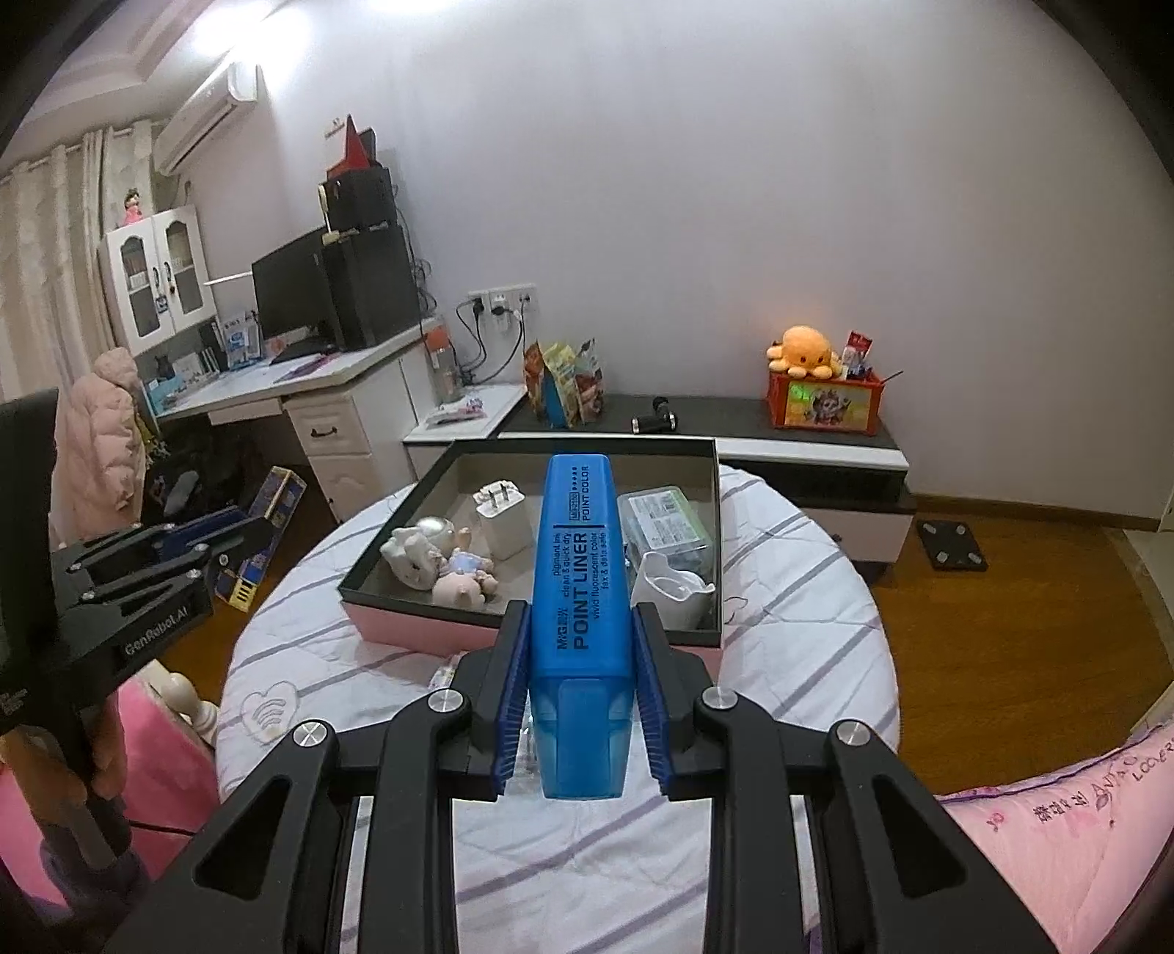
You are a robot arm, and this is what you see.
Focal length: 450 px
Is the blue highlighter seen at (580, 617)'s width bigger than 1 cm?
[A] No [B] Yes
[B]
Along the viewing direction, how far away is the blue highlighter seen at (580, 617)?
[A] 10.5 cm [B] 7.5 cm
[A]
